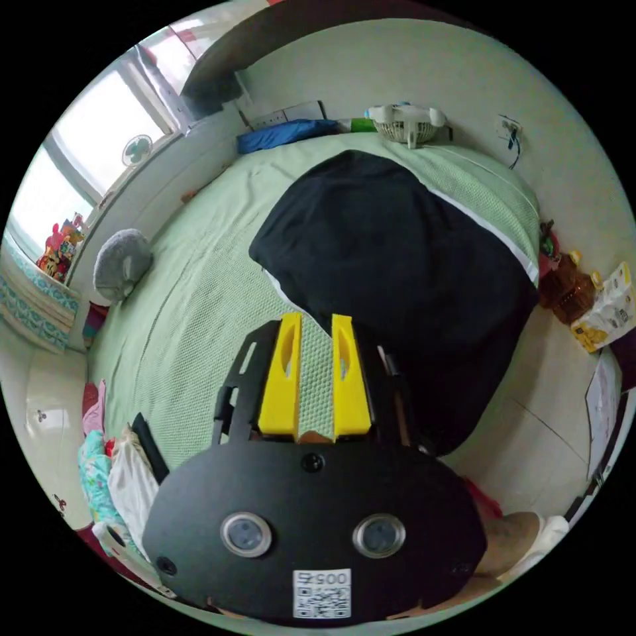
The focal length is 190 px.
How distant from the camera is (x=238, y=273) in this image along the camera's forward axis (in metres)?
0.40

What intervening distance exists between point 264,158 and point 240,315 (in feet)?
3.06

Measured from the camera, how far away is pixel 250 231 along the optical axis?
17.77 inches

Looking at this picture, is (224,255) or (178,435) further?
(224,255)

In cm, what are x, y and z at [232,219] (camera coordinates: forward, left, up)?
(52.6, 28.0, 33.8)

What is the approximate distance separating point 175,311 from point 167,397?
9.48 inches

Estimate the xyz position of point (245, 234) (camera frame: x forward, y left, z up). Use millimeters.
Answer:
(455, 197, 239)

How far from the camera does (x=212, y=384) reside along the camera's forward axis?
0.32 metres

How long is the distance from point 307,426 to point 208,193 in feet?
4.03

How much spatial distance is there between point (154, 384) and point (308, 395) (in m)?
0.46

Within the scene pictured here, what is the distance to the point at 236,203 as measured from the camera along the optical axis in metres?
0.58

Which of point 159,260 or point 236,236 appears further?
point 159,260

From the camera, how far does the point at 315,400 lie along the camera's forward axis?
0.830ft

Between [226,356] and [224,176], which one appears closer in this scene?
[226,356]

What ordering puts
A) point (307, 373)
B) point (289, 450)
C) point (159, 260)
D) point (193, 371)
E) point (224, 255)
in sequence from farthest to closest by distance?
point (159, 260), point (224, 255), point (193, 371), point (307, 373), point (289, 450)

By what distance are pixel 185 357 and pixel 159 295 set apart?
379 mm

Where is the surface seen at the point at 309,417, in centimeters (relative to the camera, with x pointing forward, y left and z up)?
(24.6, 1.2, -13.6)

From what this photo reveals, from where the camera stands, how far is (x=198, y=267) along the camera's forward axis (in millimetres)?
487

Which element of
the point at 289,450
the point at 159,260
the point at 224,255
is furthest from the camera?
the point at 159,260

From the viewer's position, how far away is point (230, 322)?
14.07 inches

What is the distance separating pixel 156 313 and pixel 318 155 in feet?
2.72

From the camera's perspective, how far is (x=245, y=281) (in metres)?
0.38

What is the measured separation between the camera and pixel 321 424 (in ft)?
0.78
